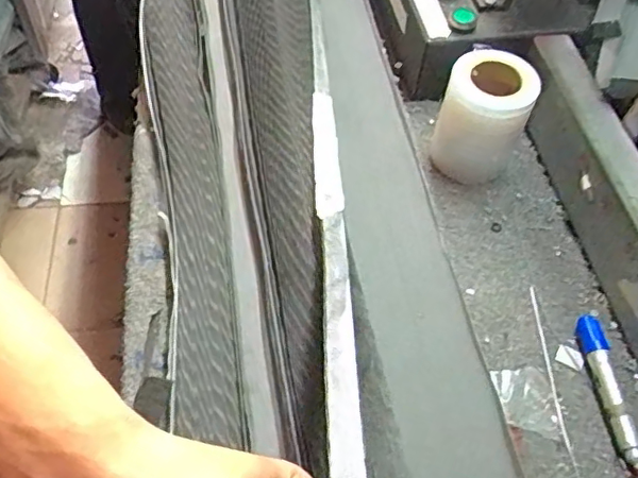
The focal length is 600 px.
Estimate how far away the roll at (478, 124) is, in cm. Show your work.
Opposite edges: (509, 52), (451, 179)
Physical span: about 13.6 cm
Span in the image = sqrt((509 - 451)^2 + (179 - 52)^2) = 140 px
Depth = focal length * physical span / span in the image = 600 * 13.6 / 140 = 58.3 cm
